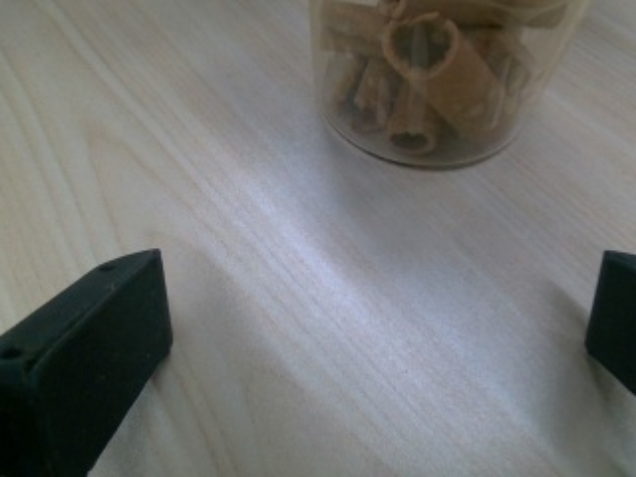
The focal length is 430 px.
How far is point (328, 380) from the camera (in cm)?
9.2
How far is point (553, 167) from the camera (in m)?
0.118
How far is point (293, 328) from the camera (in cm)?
9.8
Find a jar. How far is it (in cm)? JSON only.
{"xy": [434, 66], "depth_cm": 9.2}
